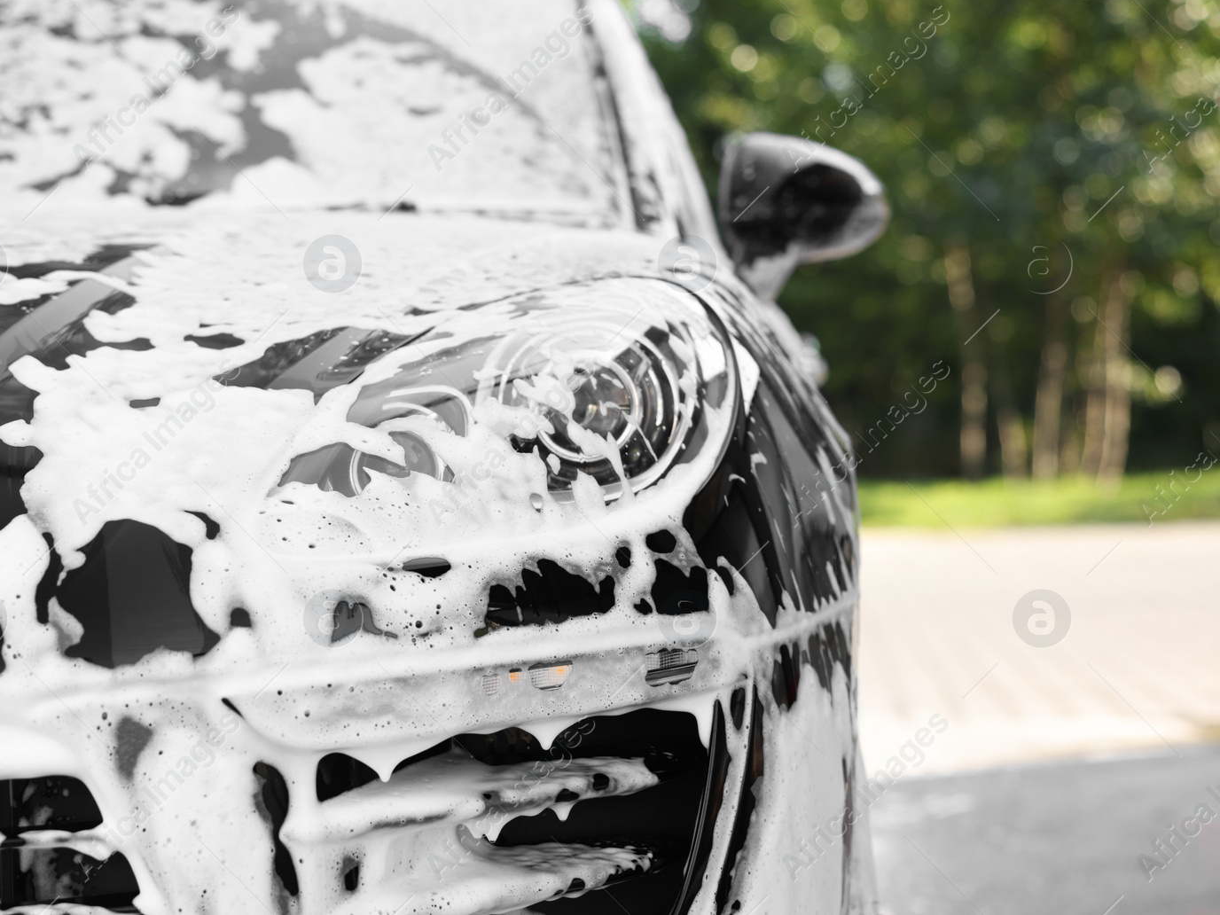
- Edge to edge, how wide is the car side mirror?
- around 0.25 m
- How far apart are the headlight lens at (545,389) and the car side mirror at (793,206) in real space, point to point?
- around 1.06 m
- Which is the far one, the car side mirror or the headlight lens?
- the car side mirror
